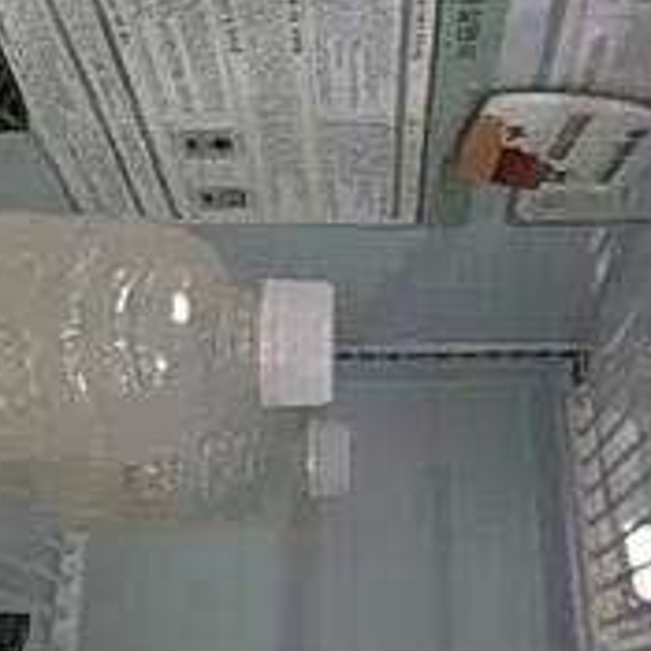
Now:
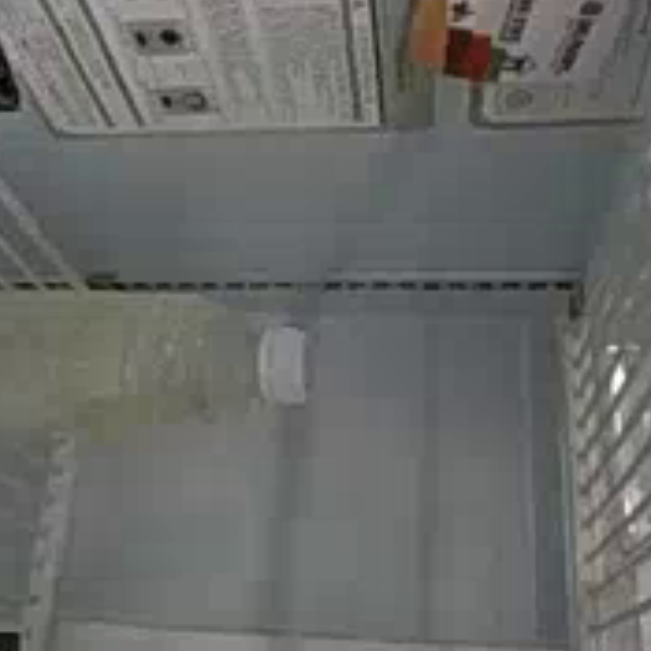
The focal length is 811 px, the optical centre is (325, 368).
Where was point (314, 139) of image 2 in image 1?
[348, 232]
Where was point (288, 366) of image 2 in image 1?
[336, 463]
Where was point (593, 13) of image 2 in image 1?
[637, 136]
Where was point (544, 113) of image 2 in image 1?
[575, 214]
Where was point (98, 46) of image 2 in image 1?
[146, 150]
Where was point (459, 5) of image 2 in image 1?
[514, 128]
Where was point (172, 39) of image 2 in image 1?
[223, 145]
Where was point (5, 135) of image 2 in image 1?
hidden
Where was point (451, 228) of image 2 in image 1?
[469, 307]
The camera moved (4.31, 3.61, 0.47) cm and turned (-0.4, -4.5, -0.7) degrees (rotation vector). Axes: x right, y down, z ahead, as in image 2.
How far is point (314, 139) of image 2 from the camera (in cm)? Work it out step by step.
In image 1: (348, 232)
Lens distortion: small
Corrected for the turn = (348, 232) rotated by (0.4, 4.5, 0.7) degrees = (414, 226)
Parallax in x = 414 - 314 = 100 px
Pixels from centre = 414 - 325 = 89 px
Depth = (focal length * move right - pixels from centre * move ahead) / parallax = (811 * 4.31 - 89 * 0.47) / 100 = (3495.41 - 41.83) / 100 = 3453.58 / 100 = 34.5 cm
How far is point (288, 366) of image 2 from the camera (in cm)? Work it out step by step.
In image 1: (336, 463)
Lens distortion: small
Corrected for the turn = (336, 463) rotated by (0.4, 4.5, 0.7) degrees = (399, 458)
Parallax in x = 399 - 288 = 111 px
Pixels from centre = 399 - 325 = 74 px
Depth = (focal length * move right - pixels from centre * move ahead) / parallax = (811 * 4.31 - 74 * 0.47) / 111 = (3495.41 - 34.78) / 111 = 3460.63 / 111 = 31.2 cm
